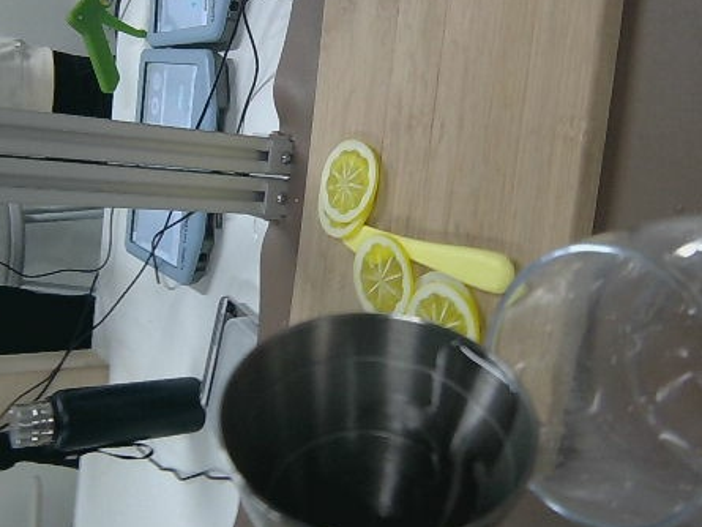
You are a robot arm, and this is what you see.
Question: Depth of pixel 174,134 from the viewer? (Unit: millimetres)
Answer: ~527 millimetres.

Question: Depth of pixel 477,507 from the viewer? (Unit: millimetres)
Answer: ~167 millimetres.

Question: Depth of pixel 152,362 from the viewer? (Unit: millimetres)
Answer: ~1067 millimetres.

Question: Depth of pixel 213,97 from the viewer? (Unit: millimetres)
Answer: ~872 millimetres.

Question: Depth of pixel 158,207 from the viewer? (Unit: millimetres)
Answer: ~535 millimetres.

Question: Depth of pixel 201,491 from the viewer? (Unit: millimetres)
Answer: ~944 millimetres.

